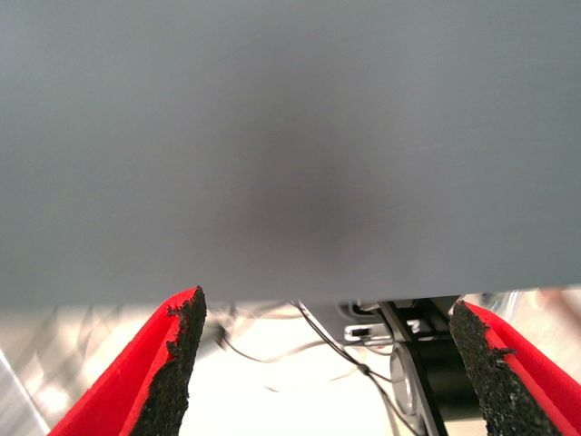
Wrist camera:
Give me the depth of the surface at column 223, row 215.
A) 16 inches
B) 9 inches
B
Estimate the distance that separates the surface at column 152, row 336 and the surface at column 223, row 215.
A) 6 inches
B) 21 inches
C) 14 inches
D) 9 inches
A
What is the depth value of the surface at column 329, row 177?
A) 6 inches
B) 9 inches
B
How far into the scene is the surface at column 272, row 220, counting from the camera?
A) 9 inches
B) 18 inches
A
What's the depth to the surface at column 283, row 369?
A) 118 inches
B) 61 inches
B
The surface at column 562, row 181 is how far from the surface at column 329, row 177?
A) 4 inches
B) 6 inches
B
